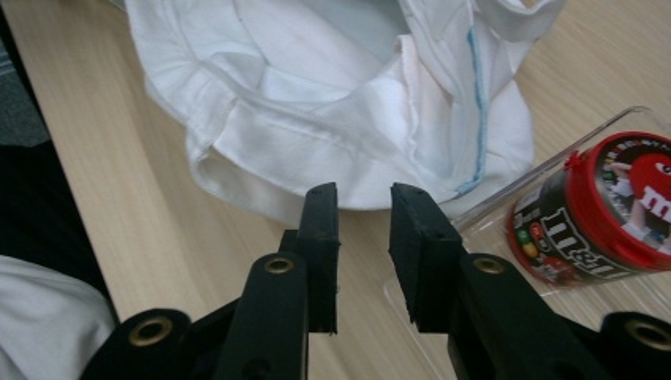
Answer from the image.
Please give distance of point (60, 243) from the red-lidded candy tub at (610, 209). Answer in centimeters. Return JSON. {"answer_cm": 35.5}
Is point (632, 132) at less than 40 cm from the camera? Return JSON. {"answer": true}
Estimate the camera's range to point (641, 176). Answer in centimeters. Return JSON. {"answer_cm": 15.5}
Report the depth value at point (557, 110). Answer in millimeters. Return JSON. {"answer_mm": 274}
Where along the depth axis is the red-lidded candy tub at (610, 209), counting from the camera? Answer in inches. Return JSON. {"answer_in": 5.9}
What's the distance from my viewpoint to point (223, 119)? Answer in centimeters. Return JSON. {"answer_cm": 16.4}
